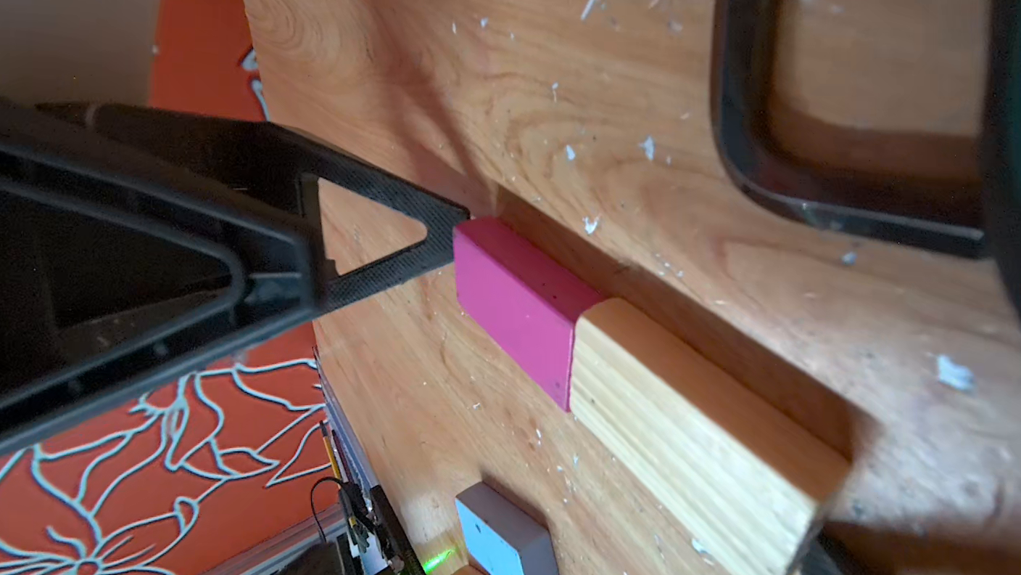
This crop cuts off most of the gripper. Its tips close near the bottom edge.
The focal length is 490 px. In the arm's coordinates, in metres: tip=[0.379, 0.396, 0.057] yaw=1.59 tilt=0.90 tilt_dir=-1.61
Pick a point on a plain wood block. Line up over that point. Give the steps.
Plain wood block: at (742, 474)
Spot straight below the gripper: (658, 508)
Gap right in the picture ≈ 0.017 m
Gap up in the picture ≈ 0.023 m
Picture right, in the arm's axes = (cos(yaw), sin(yaw)) = (cos(1.59), sin(1.59)) = (-0.019, 1.000)
Picture up, in the arm's axes = (-sin(yaw), cos(yaw)) = (-1.000, -0.019)
Move = gap right × picture right + gap up × picture up = 0.017 × (-0.019, 1.000) + 0.023 × (-1.000, -0.019) = (-0.023, 0.017) m
Goal = tip + move = (0.379, 0.396) + (-0.023, 0.017) = (0.356, 0.413) m
Length of the move = √((-0.023)² + 0.017²) = 0.029 m
Lined up before the move (within 0.02 m)? 0.029 ≥ 0.02, so no
